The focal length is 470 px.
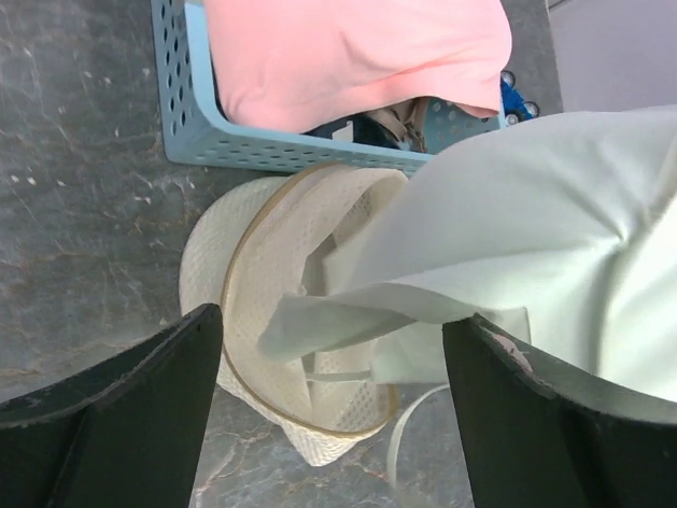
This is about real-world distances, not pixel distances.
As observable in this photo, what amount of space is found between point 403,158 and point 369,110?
0.251ft

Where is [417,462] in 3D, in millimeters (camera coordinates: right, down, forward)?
(68, 181, 401)

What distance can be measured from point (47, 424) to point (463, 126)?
43.2cm

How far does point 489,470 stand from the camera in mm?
105

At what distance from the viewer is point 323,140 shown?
271 millimetres

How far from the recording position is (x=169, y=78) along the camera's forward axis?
0.276 meters

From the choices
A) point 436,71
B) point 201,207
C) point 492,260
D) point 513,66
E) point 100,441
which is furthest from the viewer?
point 513,66

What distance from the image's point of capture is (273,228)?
0.247 meters

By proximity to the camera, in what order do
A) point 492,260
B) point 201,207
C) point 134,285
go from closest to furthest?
1. point 492,260
2. point 134,285
3. point 201,207

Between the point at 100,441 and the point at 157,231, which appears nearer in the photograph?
the point at 100,441

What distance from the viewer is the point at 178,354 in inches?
4.18

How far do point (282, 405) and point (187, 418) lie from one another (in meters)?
0.140

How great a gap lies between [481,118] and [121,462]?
0.414 metres

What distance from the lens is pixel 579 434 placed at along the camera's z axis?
0.066m

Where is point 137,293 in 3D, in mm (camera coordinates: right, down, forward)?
(-118, 23, 271)

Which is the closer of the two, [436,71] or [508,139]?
[508,139]

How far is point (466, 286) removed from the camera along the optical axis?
0.132 meters

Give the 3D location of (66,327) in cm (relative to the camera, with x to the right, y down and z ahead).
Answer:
(-14.5, 3.9, 24.5)

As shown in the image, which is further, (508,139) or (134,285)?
(134,285)

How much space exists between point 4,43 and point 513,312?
11.24 inches

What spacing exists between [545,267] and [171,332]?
0.103m

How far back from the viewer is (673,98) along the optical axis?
2.162ft

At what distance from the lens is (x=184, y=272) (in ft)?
0.947
